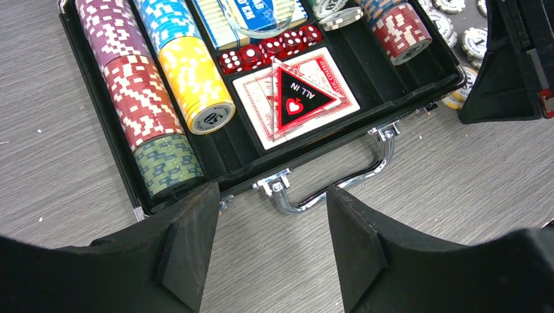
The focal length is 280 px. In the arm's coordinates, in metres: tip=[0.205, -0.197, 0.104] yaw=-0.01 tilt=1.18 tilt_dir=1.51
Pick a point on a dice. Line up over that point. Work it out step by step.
Dice: pixel (291, 40)
Spot straight below the gripper: (260, 211)
Offset right in the image ≈ 0.023 m
Offset up in the image ≈ 0.145 m
Image right, in the arm's axes = (cos(yaw), sin(yaw)) = (cos(-0.01), sin(-0.01)) = (1.000, -0.010)
Image up, in the arm's axes = (-sin(yaw), cos(yaw)) = (0.010, 1.000)
Move = offset right × image right + offset up × image up = 0.023 × (1.000, -0.010) + 0.145 × (0.010, 1.000) = (0.024, 0.145) m
Goal = tip + move = (0.205, -0.197) + (0.024, 0.145) = (0.229, -0.052) m
Distance to move = √(0.024² + 0.145²) = 0.147 m
Lined up before the move (within 0.02 m)? 0.147 ≥ 0.02, so no
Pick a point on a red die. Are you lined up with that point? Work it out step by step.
Red die: pixel (231, 64)
Spot straight below the gripper: (260, 211)
Offset right in the image ≈ -0.028 m
Offset up in the image ≈ 0.117 m
Image right, in the arm's axes = (cos(yaw), sin(yaw)) = (cos(-0.01), sin(-0.01)) = (1.000, -0.010)
Image up, in the arm's axes = (-sin(yaw), cos(yaw)) = (0.010, 1.000)
Move = offset right × image right + offset up × image up = -0.028 × (1.000, -0.010) + 0.117 × (0.010, 1.000) = (-0.027, 0.117) m
Goal = tip + move = (0.205, -0.197) + (-0.027, 0.117) = (0.178, -0.080) m
Distance to move = √((-0.027)² + 0.117²) = 0.120 m
Lined up (within 0.02 m)? 0.120 ≥ 0.02, so no
